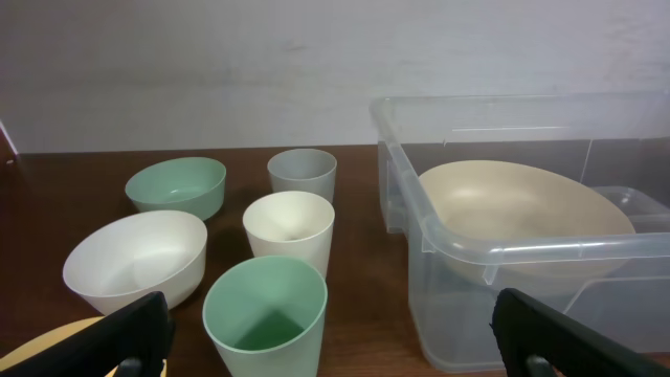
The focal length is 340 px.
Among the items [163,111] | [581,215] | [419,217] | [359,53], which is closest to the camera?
[419,217]

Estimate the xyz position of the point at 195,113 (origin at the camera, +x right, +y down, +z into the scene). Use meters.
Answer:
(-0.246, -0.132, 0.590)

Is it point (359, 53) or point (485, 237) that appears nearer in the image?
point (485, 237)

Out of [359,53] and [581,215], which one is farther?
[359,53]

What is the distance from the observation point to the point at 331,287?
13.13 inches

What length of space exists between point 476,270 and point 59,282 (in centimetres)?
40.0

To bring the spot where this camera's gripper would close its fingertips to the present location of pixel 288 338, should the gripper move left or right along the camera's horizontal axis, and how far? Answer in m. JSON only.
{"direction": "left", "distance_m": 0.037}

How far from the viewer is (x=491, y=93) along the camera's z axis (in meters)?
0.59

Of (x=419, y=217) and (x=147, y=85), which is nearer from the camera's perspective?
(x=419, y=217)

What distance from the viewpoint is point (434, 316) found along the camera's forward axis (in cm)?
23.1

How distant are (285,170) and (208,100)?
0.28m

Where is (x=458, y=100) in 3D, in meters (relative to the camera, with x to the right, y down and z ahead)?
(0.141, -0.104, 0.394)

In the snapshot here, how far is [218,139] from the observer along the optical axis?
24.29 inches

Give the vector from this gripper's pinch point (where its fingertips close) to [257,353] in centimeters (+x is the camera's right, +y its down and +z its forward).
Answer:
(-4.1, 5.2, 8.2)

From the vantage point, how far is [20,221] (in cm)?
43.8

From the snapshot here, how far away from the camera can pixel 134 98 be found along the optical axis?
57.5cm

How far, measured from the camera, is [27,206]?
0.47 m

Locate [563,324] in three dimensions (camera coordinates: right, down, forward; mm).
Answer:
(48, 28, 71)

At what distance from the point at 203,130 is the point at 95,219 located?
0.23 metres

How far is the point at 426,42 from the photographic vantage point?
541 mm

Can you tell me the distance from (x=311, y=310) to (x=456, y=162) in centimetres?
26.4

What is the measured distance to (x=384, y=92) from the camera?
1.905ft

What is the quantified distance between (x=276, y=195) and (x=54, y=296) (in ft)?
0.79

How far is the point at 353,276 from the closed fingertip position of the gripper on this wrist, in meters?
0.26

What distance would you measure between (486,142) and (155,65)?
1.698 feet

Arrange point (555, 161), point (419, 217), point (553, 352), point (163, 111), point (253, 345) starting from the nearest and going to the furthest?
point (553, 352) < point (419, 217) < point (253, 345) < point (555, 161) < point (163, 111)

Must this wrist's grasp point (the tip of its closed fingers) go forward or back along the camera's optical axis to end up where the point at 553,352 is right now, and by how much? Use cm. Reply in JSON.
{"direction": "back", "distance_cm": 2.3}
